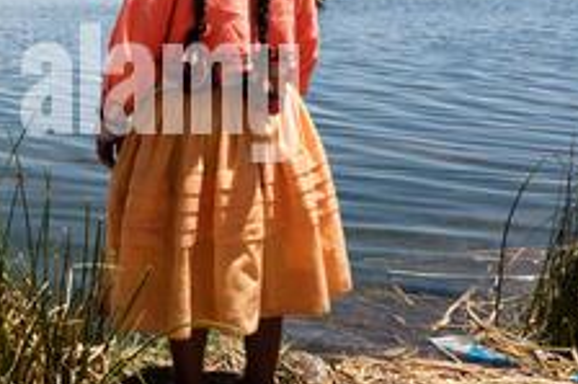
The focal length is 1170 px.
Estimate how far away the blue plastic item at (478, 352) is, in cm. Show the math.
Edges: (429, 340), (515, 362)
Actual size ≈ 42.6 cm
Apparent size = √((515 − 429)² + (362 − 340)²) = 89 px
Depth = focal length × actual size / apparent size = 1170 × 42.6 / 89 = 560.0 cm
